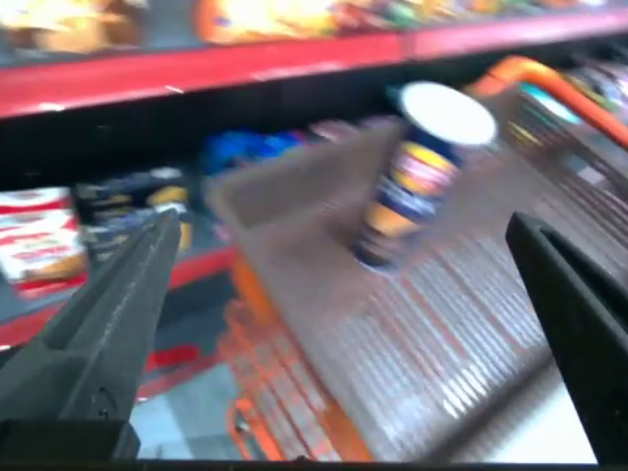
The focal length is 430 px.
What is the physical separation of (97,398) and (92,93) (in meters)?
0.403

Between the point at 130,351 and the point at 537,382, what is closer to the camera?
the point at 130,351

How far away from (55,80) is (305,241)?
28.4 cm

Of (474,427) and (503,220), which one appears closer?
(474,427)

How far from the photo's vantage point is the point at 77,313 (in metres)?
0.079

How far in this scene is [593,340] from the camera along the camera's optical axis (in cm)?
8.3

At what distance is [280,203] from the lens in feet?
1.506

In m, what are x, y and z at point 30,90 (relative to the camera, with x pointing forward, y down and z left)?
(0.374, -0.128, 0.250)

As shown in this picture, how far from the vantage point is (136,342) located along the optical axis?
8.9cm

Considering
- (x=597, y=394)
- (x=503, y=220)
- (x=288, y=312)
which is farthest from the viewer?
(x=503, y=220)

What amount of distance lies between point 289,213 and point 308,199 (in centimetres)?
2.6

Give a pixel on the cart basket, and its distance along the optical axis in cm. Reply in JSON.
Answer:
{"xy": [514, 342], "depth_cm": 47.3}

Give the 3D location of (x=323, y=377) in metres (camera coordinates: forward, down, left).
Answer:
(0.337, 0.112, -0.007)

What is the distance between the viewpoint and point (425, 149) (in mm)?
352

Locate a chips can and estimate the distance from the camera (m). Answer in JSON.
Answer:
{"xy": [424, 170], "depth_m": 0.367}

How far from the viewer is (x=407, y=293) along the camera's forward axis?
47.9 centimetres

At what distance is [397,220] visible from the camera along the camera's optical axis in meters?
0.419

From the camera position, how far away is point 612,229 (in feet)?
1.908

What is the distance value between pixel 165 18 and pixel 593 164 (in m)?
0.559
